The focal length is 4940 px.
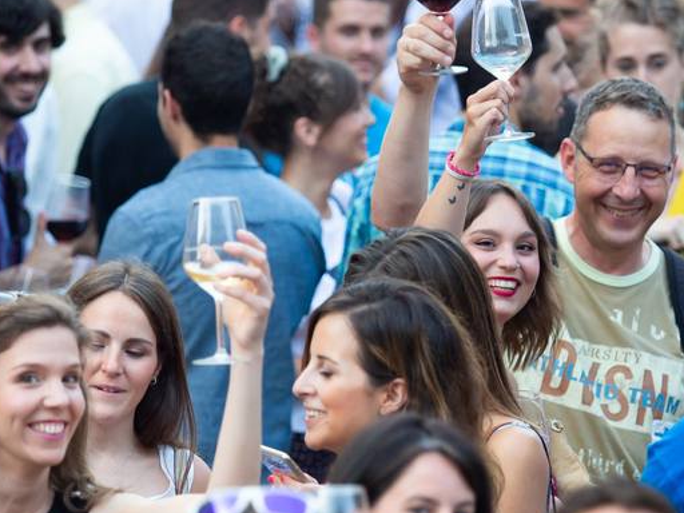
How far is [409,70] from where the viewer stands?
1074cm

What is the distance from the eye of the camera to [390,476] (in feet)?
25.9

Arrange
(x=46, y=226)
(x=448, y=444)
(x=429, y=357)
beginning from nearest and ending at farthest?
(x=448, y=444) → (x=429, y=357) → (x=46, y=226)

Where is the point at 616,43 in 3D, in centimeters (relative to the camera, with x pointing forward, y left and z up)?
(1413, -79, 61)

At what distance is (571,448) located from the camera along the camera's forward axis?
1104 centimetres

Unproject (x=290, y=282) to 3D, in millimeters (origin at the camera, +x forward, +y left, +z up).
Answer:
(12299, 128, -65)

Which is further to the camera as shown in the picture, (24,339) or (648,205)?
(648,205)

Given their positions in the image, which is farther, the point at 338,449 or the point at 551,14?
the point at 551,14

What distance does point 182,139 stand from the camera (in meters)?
12.8

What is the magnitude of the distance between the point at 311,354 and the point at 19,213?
17.1 ft

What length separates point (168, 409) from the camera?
1030 centimetres

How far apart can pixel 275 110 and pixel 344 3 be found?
172 centimetres

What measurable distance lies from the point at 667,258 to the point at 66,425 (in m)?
2.82

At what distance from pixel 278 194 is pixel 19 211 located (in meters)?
2.31

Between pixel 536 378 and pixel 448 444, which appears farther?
pixel 536 378

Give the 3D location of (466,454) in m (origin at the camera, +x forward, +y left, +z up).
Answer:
(7.97, -0.20, -0.32)

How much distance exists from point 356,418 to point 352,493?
98.9 inches

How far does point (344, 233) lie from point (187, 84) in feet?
3.63

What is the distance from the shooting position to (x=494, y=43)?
10924 mm

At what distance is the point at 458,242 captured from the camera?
402 inches

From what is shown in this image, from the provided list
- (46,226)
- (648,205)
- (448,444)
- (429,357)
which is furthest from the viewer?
(46,226)

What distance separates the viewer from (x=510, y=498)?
30.7ft

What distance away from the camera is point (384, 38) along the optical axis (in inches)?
600
